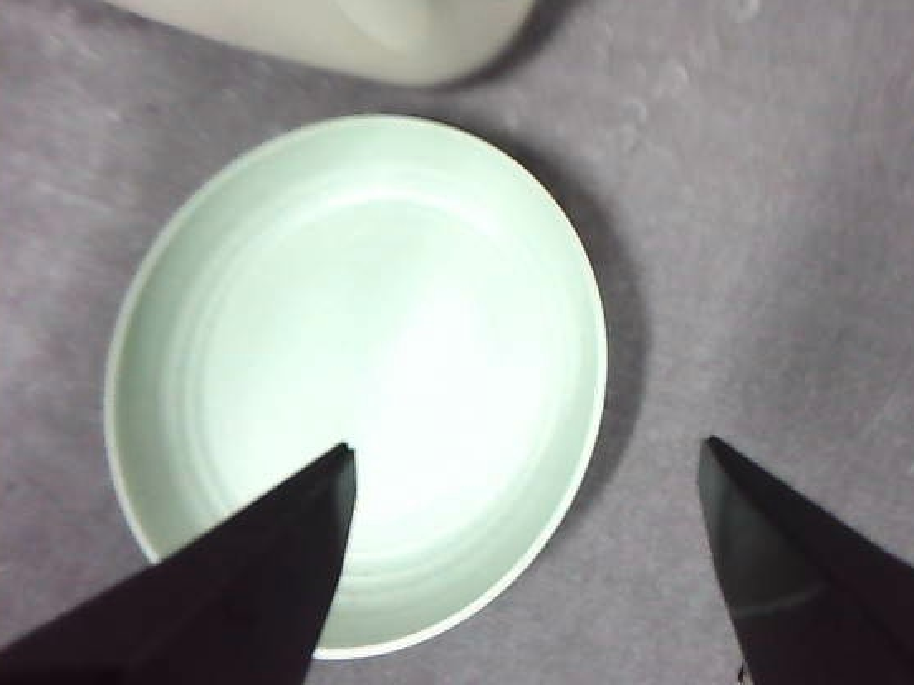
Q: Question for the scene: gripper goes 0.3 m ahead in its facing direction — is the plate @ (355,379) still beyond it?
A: no
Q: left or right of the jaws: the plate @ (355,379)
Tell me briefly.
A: Left, judging by the image.
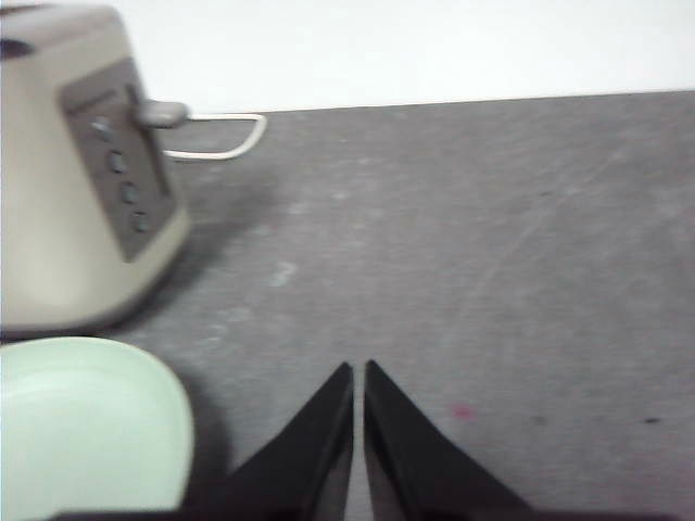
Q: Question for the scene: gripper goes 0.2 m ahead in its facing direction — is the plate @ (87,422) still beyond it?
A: no
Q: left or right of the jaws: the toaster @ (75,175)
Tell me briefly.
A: Left, judging by the image.
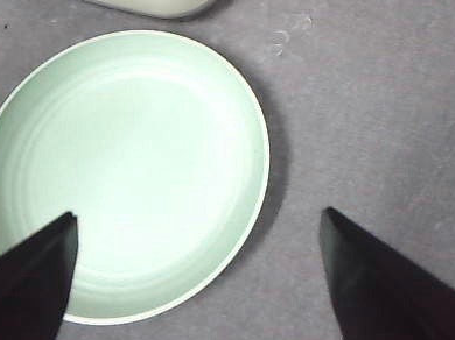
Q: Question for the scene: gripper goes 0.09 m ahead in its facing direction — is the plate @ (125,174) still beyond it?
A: yes
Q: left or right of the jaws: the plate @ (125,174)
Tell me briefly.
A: Left, judging by the image.
